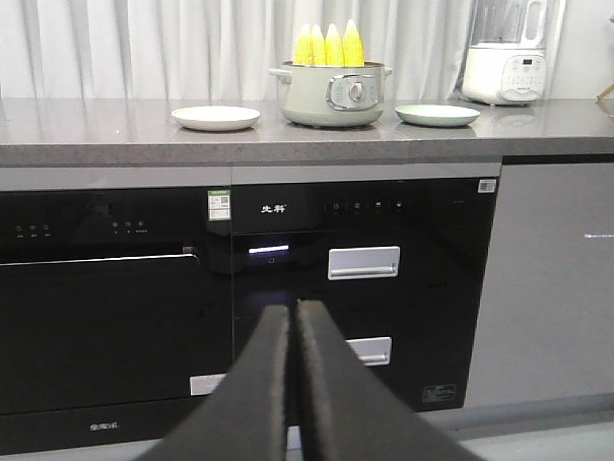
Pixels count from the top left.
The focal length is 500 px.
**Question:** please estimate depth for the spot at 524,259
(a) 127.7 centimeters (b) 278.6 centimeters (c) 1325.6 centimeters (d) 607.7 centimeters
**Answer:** a

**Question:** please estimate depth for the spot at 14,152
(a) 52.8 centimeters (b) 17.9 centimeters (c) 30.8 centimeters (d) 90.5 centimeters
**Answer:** d

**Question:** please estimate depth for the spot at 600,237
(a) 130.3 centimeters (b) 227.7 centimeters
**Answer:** a

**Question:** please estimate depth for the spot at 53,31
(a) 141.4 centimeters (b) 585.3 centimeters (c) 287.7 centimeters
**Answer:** a

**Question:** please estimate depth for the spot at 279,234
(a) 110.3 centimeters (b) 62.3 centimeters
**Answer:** a

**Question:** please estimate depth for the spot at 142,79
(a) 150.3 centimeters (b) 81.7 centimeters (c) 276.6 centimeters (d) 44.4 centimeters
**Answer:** a

